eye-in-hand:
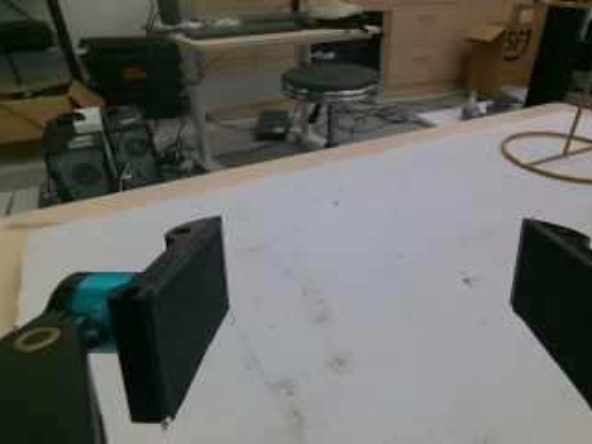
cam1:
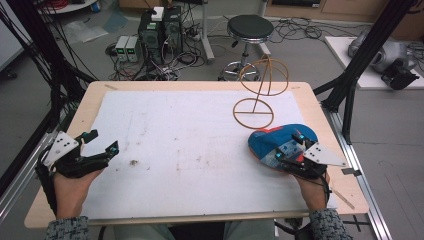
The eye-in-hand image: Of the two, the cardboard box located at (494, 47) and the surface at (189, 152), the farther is the cardboard box located at (494, 47).
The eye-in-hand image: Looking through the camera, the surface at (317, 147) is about 2.11 m away.
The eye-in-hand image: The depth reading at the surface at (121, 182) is 1.53 m.
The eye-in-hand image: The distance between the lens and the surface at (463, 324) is 0.27 m.
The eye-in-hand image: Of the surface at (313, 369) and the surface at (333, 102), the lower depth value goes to the surface at (313, 369).
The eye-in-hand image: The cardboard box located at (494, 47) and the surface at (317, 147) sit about 1.66 m from each other.
